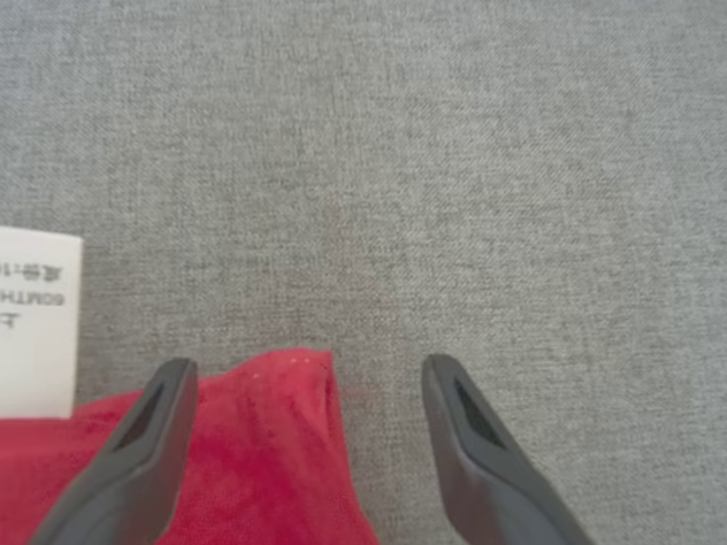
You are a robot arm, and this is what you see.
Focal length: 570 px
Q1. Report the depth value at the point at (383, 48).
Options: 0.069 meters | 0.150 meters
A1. 0.150 meters

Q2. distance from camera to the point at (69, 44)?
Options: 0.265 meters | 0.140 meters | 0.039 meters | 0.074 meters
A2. 0.140 meters

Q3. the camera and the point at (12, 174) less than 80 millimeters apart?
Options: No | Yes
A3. No

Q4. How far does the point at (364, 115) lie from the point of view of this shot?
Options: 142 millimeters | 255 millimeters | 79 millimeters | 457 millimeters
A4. 142 millimeters

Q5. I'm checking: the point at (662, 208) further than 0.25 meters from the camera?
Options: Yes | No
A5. No

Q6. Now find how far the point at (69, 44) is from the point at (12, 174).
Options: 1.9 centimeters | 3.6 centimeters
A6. 3.6 centimeters

